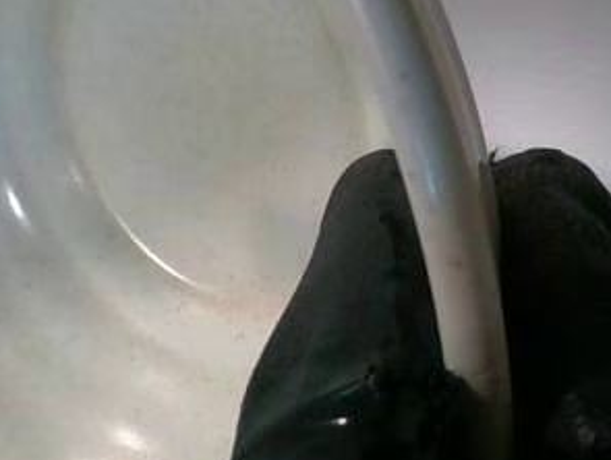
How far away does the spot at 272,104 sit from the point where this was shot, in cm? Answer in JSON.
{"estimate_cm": 12.9}
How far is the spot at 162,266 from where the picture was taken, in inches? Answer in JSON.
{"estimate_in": 6.5}
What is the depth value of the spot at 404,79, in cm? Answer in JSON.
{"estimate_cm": 5.9}
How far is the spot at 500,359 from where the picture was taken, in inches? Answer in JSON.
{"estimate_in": 2.5}
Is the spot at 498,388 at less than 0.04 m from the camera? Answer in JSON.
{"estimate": false}
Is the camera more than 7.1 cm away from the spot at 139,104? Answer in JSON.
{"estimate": true}
